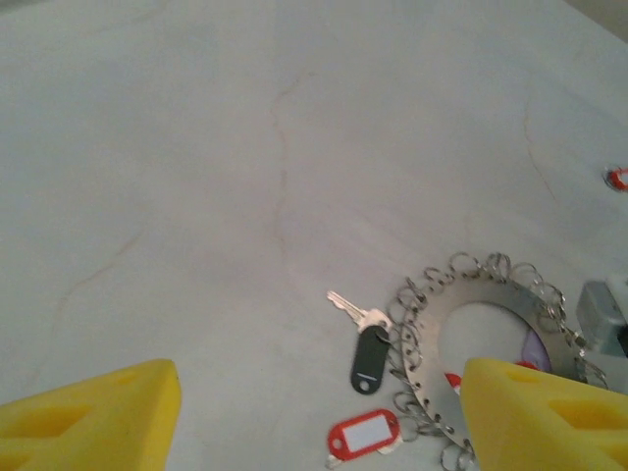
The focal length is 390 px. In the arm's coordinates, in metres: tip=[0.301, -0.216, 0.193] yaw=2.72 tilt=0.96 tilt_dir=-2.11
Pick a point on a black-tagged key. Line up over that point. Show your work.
Black-tagged key: at (368, 357)
Going straight down, the gripper lands at: (278, 421)
Gap right in the image: about 0.062 m
Gap up in the image: about 0.041 m
Image right, in the arm's axes = (cos(yaw), sin(yaw)) = (cos(2.72), sin(2.72)) = (-0.912, 0.409)
Image up, in the arm's axes = (-sin(yaw), cos(yaw)) = (-0.409, -0.912)
Move = gap right * image right + gap up * image up = 0.062 * (-0.912, 0.409) + 0.041 * (-0.409, -0.912) = (-0.073, -0.012) m
Goal = tip + move = (0.301, -0.216) + (-0.073, -0.012) = (0.228, -0.228) m
Distance to move = sqrt((-0.073)^2 + (-0.012)^2) = 0.074 m
Lined up already (within 0.02 m)? 0.074 >= 0.02, so no
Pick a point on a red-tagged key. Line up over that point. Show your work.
Red-tagged key: at (362, 433)
Going straight down, the gripper lands at: (278, 421)
Gap right in the image: about 0.055 m
Gap up in the image: about -0.007 m
Image right, in the arm's axes = (cos(yaw), sin(yaw)) = (cos(2.72), sin(2.72)) = (-0.912, 0.409)
Image up, in the arm's axes = (-sin(yaw), cos(yaw)) = (-0.409, -0.912)
Move = gap right * image right + gap up * image up = 0.055 * (-0.912, 0.409) + (-0.007) * (-0.409, -0.912) = (-0.047, 0.029) m
Goal = tip + move = (0.301, -0.216) + (-0.047, 0.029) = (0.254, -0.187) m
Distance to move = sqrt((-0.047)^2 + 0.029^2) = 0.055 m
Lined up already (within 0.02 m)? 0.055 >= 0.02, so no
